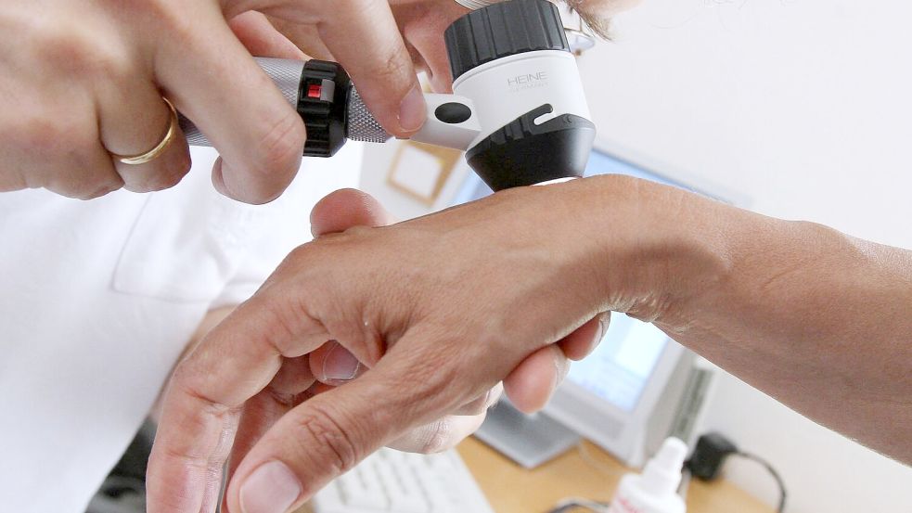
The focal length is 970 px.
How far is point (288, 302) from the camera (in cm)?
41.9
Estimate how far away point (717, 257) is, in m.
0.438
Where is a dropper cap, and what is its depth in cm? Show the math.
Pixel: (665, 468)
Edge pixels: (652, 493), (679, 440)
Apparent size = √((679 − 652)² + (493 − 440)²) = 59 px
Physical size ≈ 3.7 cm
Distance = focal length × physical size / apparent size = 970 × 3.7 / 59 = 60.8 cm
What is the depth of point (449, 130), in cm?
44.7
